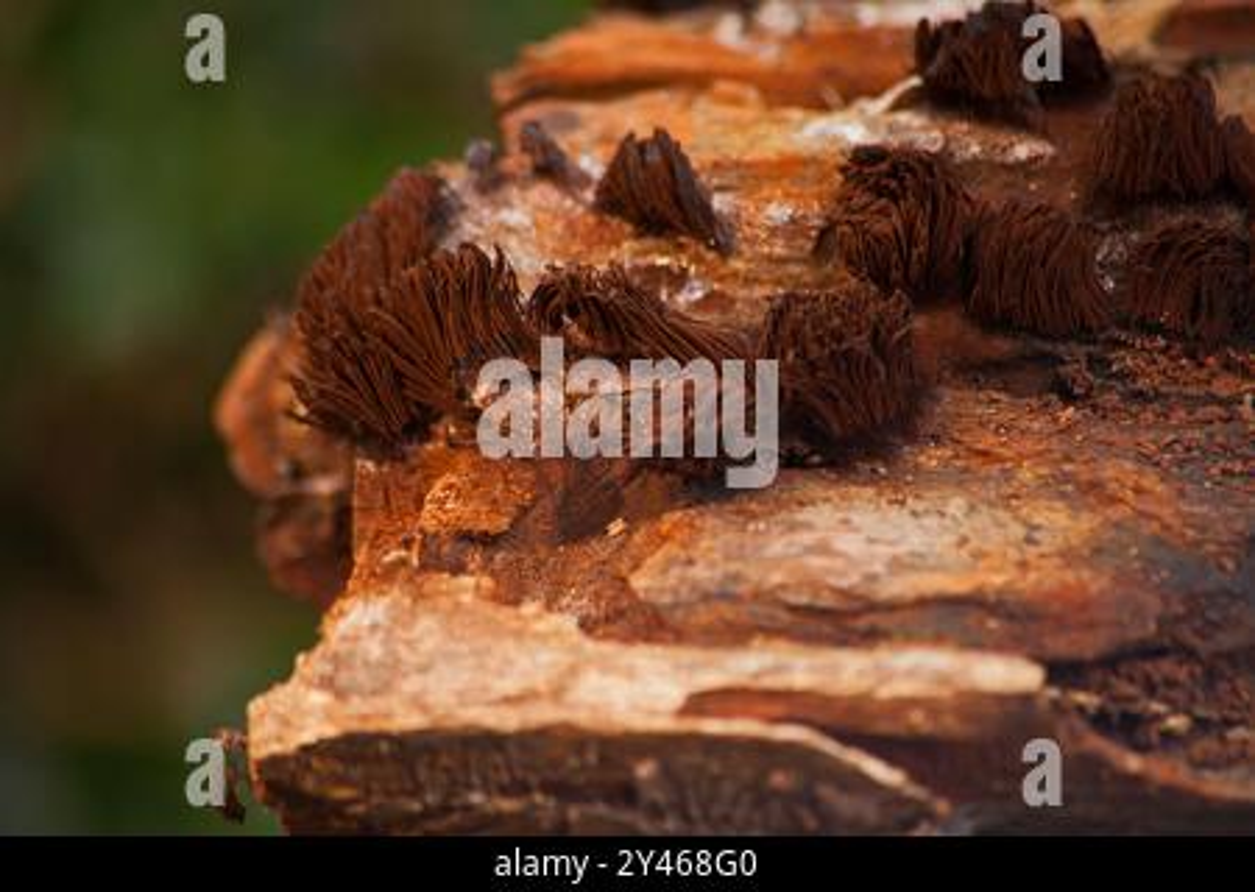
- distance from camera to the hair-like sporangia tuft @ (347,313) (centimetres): 18.3
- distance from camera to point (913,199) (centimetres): 18.0
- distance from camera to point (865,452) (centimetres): 17.0
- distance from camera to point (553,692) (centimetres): 15.4
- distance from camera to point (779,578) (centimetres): 16.0
